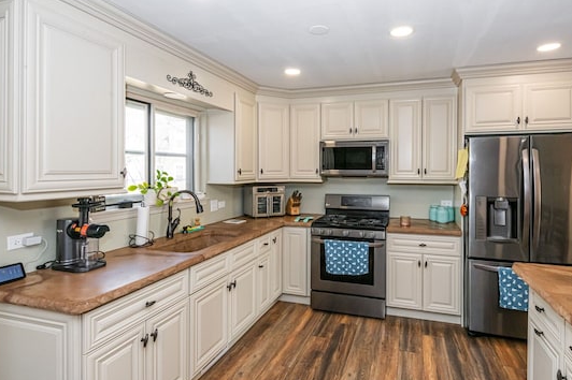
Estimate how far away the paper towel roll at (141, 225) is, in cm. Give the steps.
Opposite edges: (142, 206), (142, 245)
Actual size ≈ 28.9 cm
Size in the image = 245 − 206 = 39 px
Focal length ≈ 340 px
Distance = focal length × actual size ÷ size in the image = 340 × 28.9 ÷ 39 = 251.9 cm
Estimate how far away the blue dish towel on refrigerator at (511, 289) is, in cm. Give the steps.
Opposite edges: (510, 266), (510, 310)
Actual size ≈ 35.6 cm
Size in the image = 310 − 266 = 44 px
Distance = focal length × actual size ÷ size in the image = 340 × 35.6 ÷ 44 = 275.1 cm
